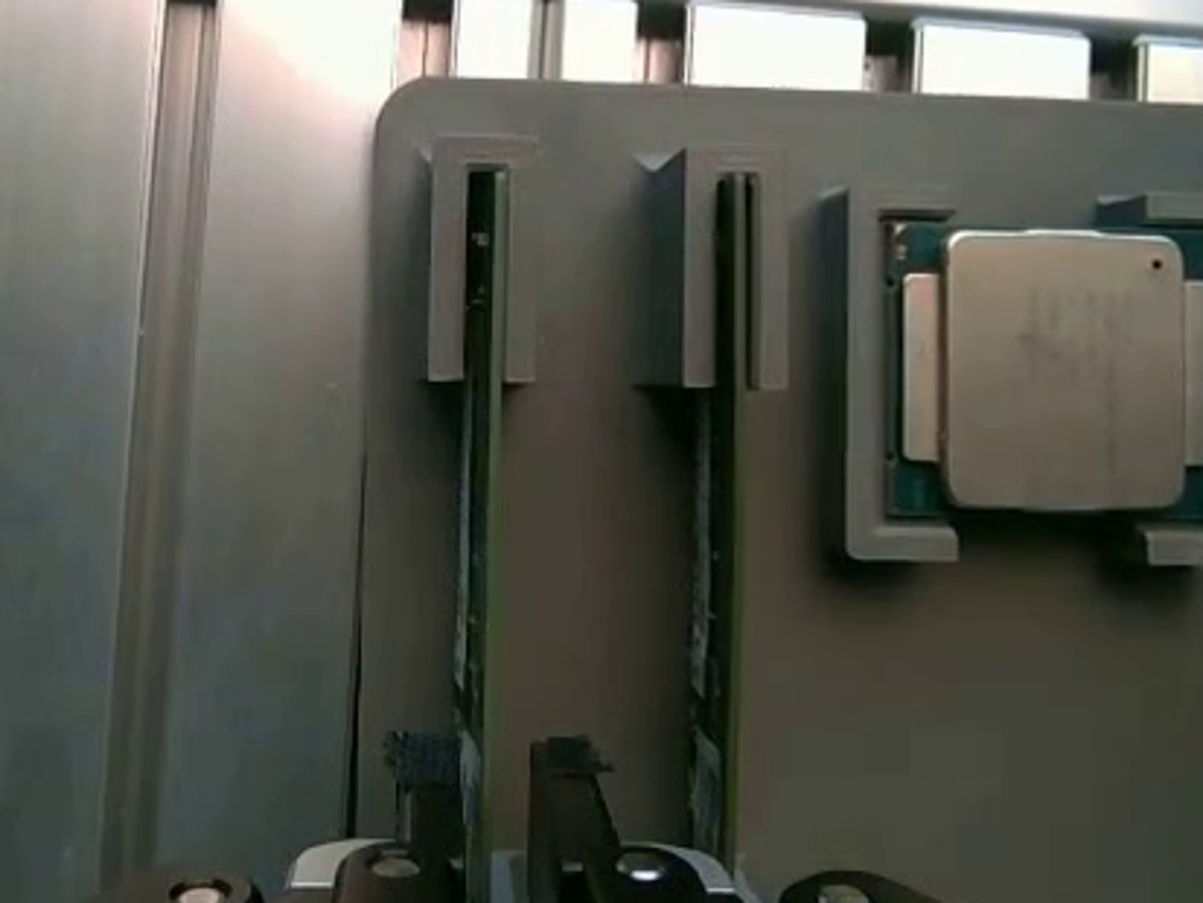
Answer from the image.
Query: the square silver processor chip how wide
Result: 3.8 cm
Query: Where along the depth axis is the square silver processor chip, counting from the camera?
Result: 17.3 cm
